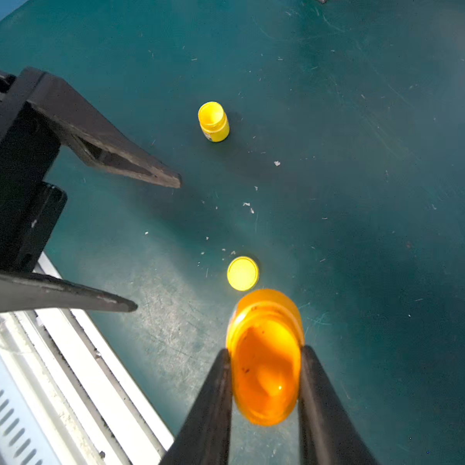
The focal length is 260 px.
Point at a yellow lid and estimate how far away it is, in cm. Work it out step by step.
Position in the image: (242, 273)
Opposite edges: (227, 273), (258, 273)
Size in the image = 258 - 227 = 31 px
Physical size: about 3.3 cm
Distance = focal length * physical size / size in the image = 260 * 3.3 / 31 = 27.7 cm
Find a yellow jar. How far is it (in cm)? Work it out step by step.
Position in the image: (266, 328)
Opposite edges: (229, 353), (300, 361)
Size in the image = sqrt((300 - 229)^2 + (361 - 353)^2) = 71 px
Physical size: about 2.4 cm
Distance = focal length * physical size / size in the image = 260 * 2.4 / 71 = 8.8 cm
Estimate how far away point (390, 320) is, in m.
0.266
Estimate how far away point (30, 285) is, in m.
0.120
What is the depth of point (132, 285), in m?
0.291
